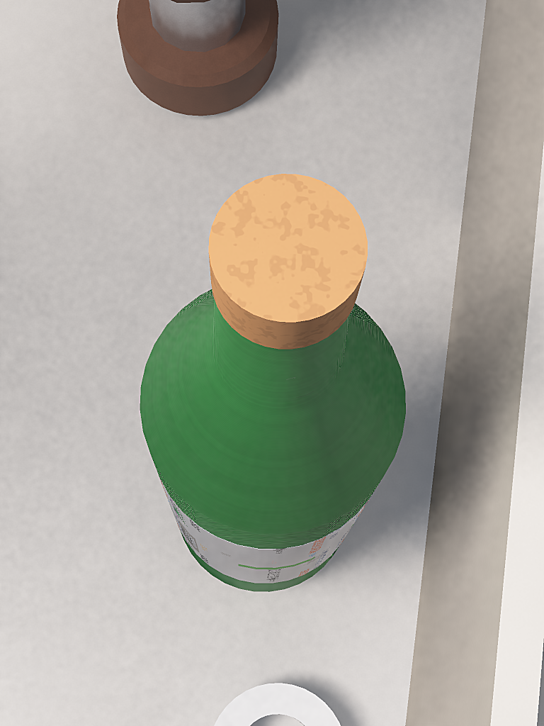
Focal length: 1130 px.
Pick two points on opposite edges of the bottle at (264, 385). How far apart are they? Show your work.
True size: about 7.4 cm
Endpoints: (141, 417), (394, 352)
Size in pixels = sqrt((394 - 141)^2 + (417 - 352)^2) = 261 px
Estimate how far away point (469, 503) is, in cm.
40.4
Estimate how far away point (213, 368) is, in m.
0.274
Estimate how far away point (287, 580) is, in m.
0.452
